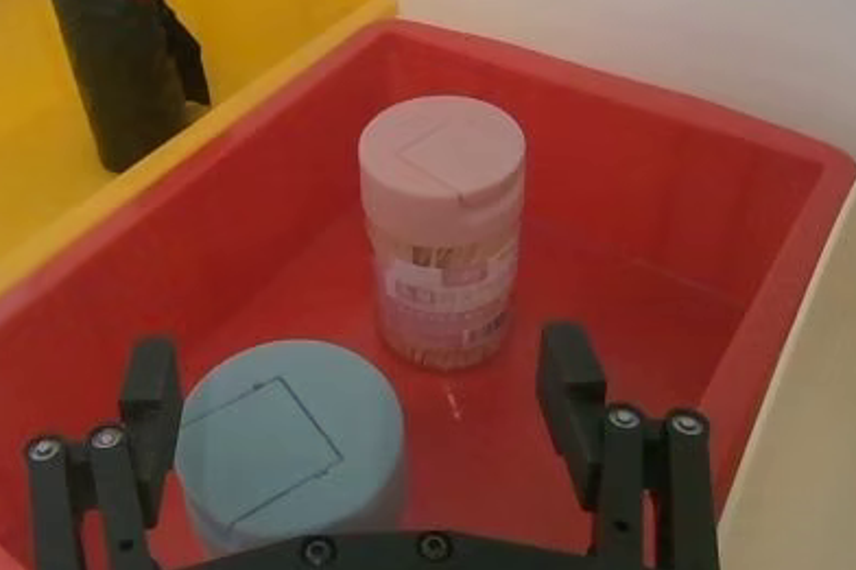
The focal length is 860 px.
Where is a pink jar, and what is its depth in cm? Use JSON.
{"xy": [440, 156], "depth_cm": 24.9}
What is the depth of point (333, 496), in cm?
16.8
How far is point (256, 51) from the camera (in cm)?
41.6
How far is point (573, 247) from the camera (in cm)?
32.3
